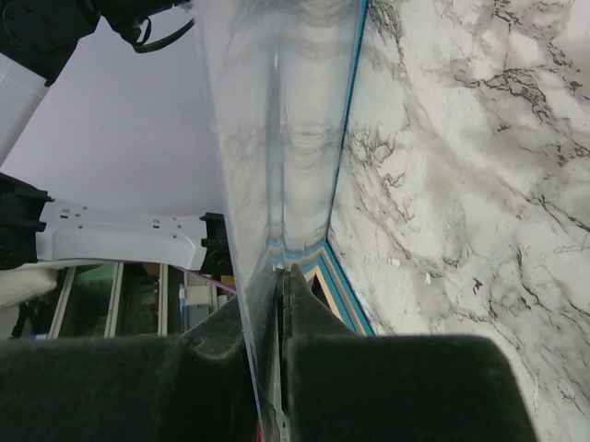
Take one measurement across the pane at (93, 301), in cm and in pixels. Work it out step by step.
Actual size ≈ 28.0 cm
Opposite edges: (69, 297), (108, 304)
Apparent size = √((108 − 69)² + (304 − 297)²) = 40 px
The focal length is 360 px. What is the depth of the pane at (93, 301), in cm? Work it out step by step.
Depth = focal length × actual size ÷ apparent size = 360 × 28.0 ÷ 40 = 252.0 cm
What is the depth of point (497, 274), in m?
0.19
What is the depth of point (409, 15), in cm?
24.1
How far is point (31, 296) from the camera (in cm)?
238.0
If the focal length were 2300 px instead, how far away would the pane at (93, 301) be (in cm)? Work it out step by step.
Depth = focal length × actual size ÷ apparent size = 2300 × 28.0 ÷ 40 = 1610.0 cm
